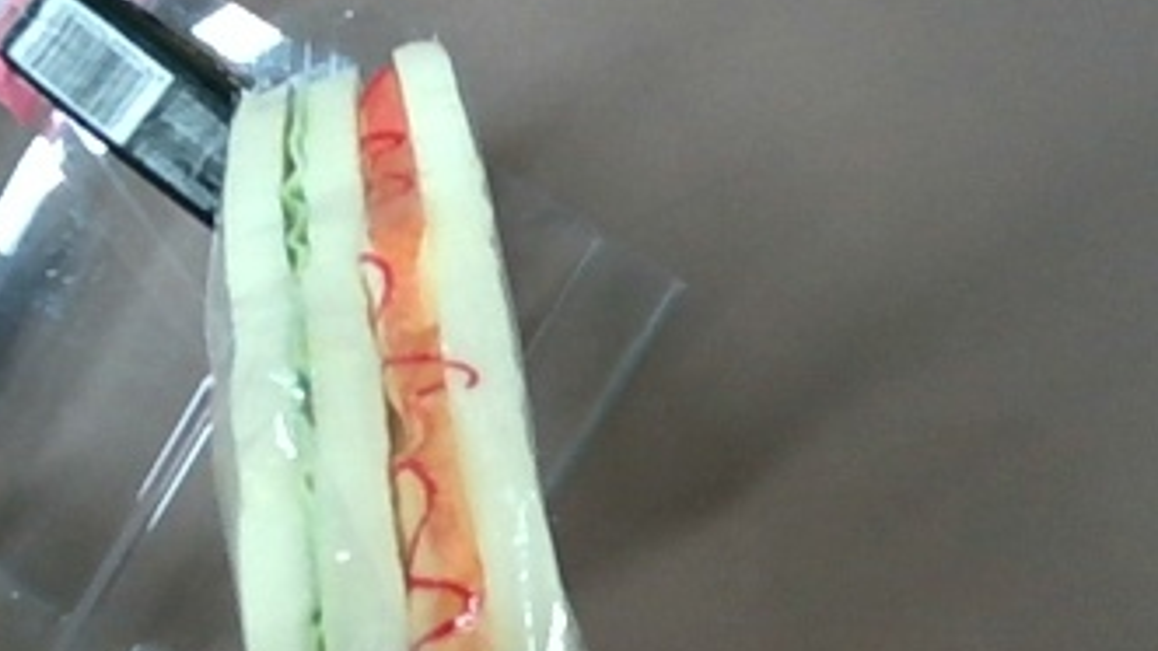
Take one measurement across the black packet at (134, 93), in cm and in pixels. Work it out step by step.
Physical size ≈ 3.0 cm
Opposite edges: (99, 140), (180, 34)
Size in the image = √((180 − 99)² + (140 − 34)²) = 133 px
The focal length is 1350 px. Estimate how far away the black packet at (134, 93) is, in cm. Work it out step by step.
Distance = focal length × physical size / size in the image = 1350 × 3.0 / 133 = 30.5 cm
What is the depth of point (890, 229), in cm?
44.2
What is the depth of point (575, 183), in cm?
44.1
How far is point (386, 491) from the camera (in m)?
0.222
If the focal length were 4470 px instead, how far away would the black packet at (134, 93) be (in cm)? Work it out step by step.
Distance = focal length × physical size / size in the image = 4470 × 3.0 / 133 = 100.8 cm
